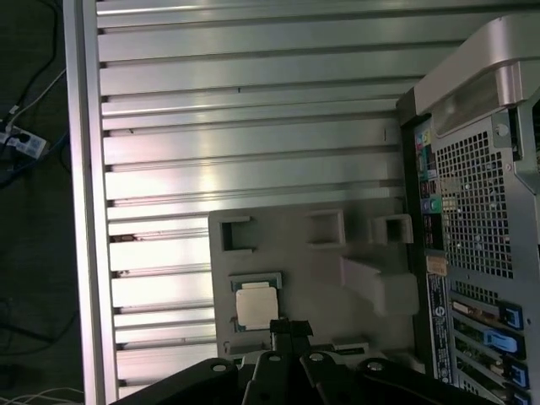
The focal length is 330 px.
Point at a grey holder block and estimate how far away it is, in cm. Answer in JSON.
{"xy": [392, 228], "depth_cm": 35.4}
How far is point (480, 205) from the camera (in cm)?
26.2
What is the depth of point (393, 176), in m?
0.38
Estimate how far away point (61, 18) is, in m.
1.17
